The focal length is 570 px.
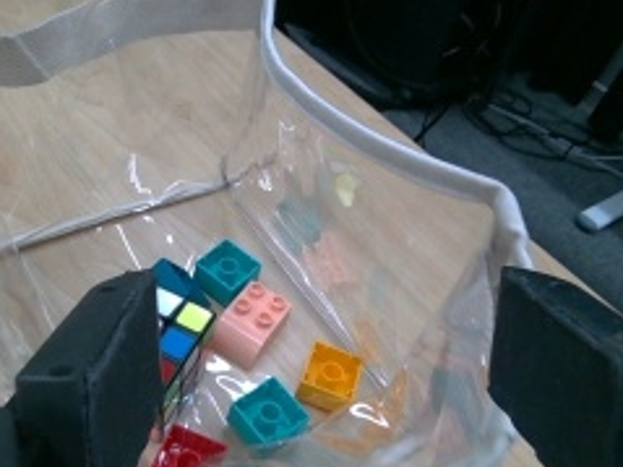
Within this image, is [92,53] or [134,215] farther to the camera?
[134,215]

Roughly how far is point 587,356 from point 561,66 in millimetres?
2367

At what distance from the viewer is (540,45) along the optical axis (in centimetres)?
217.2

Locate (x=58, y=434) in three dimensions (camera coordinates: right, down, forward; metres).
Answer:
(-0.030, 0.024, 0.065)

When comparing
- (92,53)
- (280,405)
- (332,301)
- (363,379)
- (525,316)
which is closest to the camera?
(525,316)

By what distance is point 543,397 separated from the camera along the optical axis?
0.086 meters

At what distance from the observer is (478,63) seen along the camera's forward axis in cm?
194.4

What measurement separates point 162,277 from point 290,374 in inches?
3.86

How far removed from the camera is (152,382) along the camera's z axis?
0.090 m

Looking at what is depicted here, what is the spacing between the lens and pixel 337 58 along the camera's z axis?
1901 millimetres

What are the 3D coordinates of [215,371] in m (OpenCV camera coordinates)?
(-0.058, 0.083, 0.335)

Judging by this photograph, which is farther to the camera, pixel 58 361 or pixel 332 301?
pixel 332 301

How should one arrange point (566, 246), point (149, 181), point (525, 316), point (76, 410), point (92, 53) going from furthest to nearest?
point (566, 246), point (149, 181), point (92, 53), point (525, 316), point (76, 410)

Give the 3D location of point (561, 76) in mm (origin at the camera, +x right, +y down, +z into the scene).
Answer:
(930, -581, 2207)

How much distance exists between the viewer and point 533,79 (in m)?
2.251

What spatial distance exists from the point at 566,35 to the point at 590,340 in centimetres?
232.2

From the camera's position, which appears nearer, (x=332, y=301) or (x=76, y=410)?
(x=76, y=410)

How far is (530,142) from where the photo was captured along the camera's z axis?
1.957 m

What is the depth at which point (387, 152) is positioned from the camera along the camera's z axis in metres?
0.189

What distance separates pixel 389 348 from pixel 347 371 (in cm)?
4.7

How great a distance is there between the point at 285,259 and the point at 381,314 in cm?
7.9

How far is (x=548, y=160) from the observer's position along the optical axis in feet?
6.257

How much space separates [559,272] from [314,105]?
35.2 cm
